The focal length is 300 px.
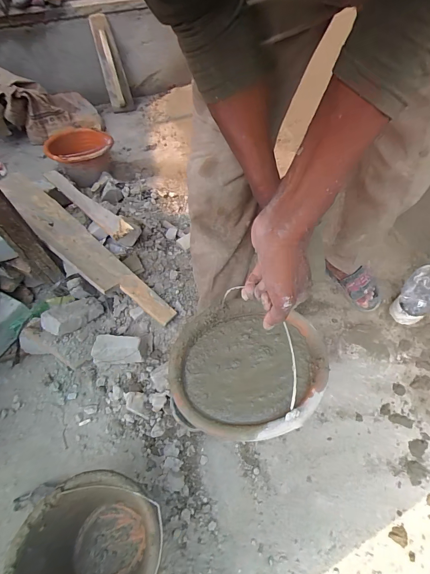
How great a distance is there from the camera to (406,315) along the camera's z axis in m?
0.89

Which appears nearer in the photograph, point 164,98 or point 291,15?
point 291,15

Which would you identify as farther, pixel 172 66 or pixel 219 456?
pixel 172 66

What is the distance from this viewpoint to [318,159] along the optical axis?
11.19 inches

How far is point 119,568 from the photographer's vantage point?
636mm

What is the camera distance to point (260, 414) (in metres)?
0.46

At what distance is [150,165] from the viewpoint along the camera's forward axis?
1488 mm

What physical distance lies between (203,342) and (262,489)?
17.04 inches

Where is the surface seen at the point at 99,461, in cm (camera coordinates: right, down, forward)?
(-28.2, 42.9, 75.6)

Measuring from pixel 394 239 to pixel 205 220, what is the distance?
883 millimetres

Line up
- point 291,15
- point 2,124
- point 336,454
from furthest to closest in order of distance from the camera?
point 2,124 > point 336,454 > point 291,15

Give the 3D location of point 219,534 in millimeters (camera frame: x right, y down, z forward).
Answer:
(11, 543, 660)

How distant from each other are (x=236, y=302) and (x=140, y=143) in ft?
4.52

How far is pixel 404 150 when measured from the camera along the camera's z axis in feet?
1.81

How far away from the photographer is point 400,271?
103.9 cm

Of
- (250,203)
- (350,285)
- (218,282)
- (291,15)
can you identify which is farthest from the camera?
(350,285)

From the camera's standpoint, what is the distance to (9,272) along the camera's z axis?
3.289ft

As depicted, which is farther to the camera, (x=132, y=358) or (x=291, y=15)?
(x=132, y=358)

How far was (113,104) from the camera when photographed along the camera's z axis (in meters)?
1.78

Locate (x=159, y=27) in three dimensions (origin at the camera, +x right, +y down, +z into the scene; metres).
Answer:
(-0.292, -1.391, 1.672)

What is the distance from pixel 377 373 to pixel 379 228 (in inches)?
15.93

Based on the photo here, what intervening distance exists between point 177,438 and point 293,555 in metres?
0.35

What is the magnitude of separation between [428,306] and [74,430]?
1043 millimetres
